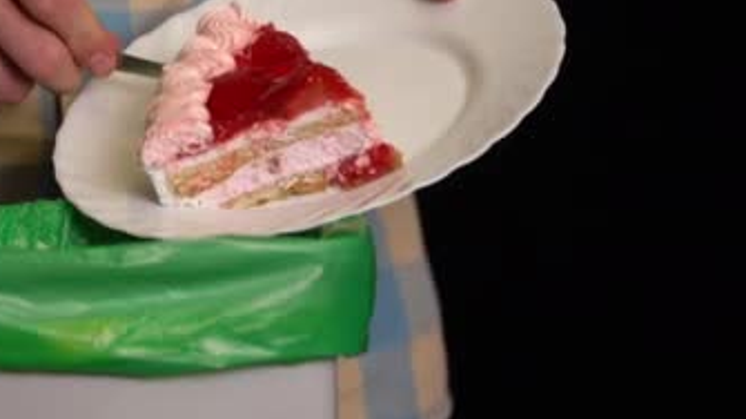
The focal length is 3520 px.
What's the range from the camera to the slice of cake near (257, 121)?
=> 1719 millimeters, roughly.
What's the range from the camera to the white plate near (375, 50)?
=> 1780 millimeters, roughly.
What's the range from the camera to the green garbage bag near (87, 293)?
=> 1524 millimeters, roughly.
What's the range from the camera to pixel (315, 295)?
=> 1529 millimeters, roughly.
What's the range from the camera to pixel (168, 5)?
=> 1857 millimeters, roughly.
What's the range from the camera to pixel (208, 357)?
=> 1522 millimeters, roughly.
